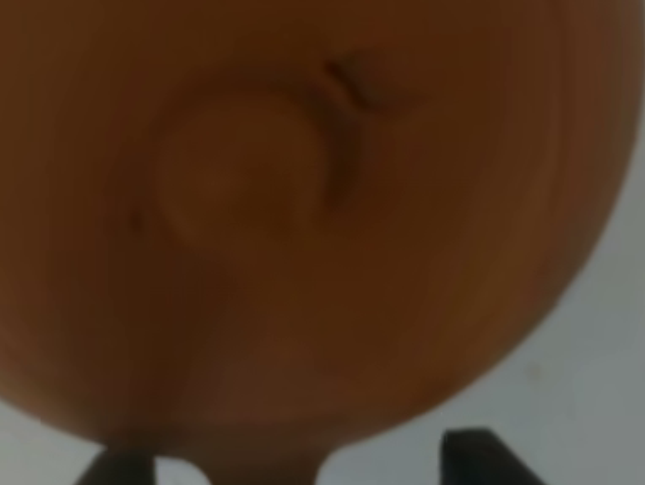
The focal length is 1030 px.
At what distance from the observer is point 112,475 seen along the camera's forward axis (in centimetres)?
10.6

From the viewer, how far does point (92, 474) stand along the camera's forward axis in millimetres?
107

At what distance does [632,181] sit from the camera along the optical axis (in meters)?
0.17

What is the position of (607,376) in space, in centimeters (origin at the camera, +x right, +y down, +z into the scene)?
(4.9, 2.3, 18.2)

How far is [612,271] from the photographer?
174 millimetres

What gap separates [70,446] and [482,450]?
0.09 m

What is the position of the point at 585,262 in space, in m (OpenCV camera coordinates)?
(0.041, 0.003, 0.167)

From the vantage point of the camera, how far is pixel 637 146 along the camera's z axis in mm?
165

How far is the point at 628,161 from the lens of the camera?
164 millimetres

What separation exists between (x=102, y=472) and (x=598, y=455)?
109 mm

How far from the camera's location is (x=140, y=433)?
0.374ft

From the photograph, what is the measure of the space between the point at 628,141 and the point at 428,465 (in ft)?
0.22

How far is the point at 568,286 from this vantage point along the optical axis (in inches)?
6.60

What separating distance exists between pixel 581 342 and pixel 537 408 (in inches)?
0.56

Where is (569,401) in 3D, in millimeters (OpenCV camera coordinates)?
(43, 28, 183)

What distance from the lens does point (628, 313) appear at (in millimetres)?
177
